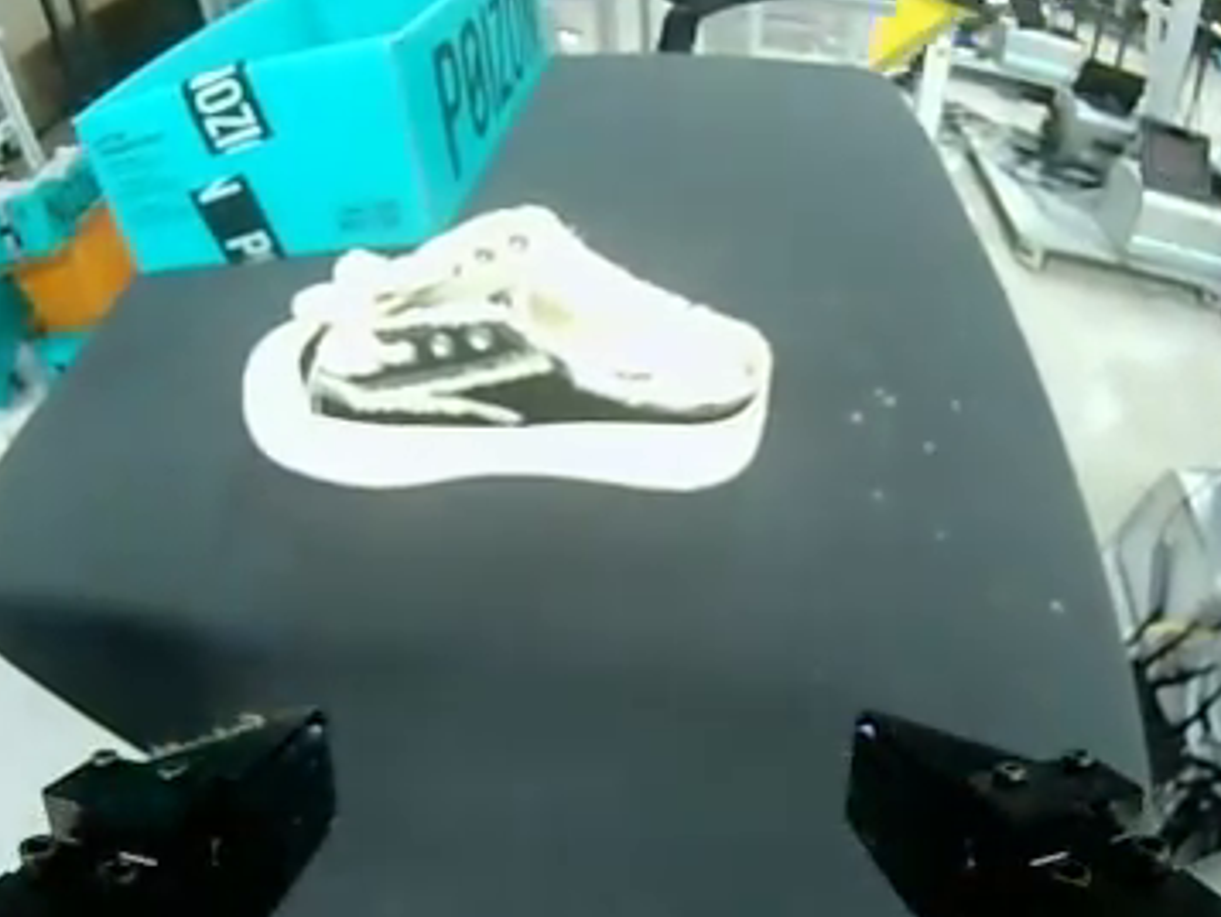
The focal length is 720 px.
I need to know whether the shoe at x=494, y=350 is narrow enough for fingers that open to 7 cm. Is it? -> no
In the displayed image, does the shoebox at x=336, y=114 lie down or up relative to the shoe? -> up
